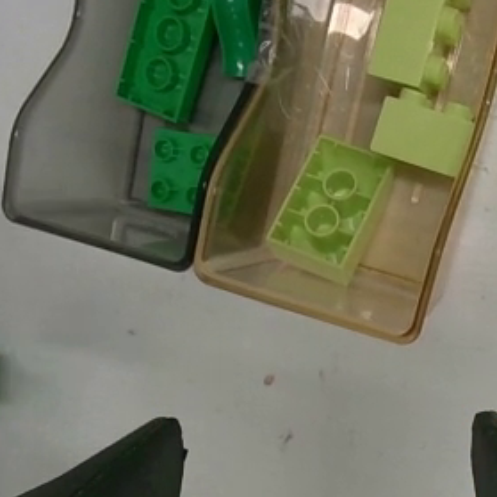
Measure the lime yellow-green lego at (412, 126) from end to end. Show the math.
Actual size ≈ 3.2 cm
Opposite edges: (379, 116), (469, 145)
Size in pixels = √((469 − 379)² + (145 − 116)²) = 95 px
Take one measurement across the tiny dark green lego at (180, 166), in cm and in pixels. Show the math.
Actual size ≈ 3.2 cm
Opposite edges: (174, 212), (186, 131)
Size in pixels = √((186 − 174)² + (212 − 131)²) = 82 px
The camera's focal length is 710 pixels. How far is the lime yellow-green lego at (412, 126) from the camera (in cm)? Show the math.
Depth = focal length × actual size / size in pixels = 710 × 3.2 / 95 = 23.9 cm
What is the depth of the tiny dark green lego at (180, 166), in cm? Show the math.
Depth = focal length × actual size / size in pixels = 710 × 3.2 / 82 = 27.7 cm
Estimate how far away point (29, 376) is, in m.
0.345
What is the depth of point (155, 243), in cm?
26.0
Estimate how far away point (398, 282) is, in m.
0.283
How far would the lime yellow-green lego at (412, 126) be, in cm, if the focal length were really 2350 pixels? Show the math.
Depth = focal length × actual size / size in pixels = 2350 × 3.2 / 95 = 79.2 cm
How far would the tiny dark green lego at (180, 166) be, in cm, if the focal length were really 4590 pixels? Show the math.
Depth = focal length × actual size / size in pixels = 4590 × 3.2 / 82 = 179.1 cm
